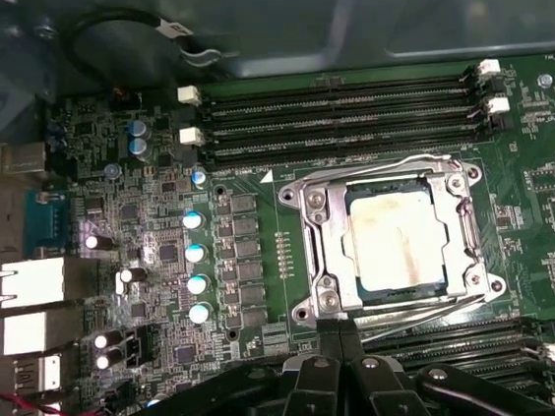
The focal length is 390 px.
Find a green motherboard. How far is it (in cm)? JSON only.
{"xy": [549, 195], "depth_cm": 19.9}
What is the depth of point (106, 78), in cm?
17.9
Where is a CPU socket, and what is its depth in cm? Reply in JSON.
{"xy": [392, 248], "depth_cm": 18.0}
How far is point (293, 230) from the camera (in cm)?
18.6
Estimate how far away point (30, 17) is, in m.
0.134
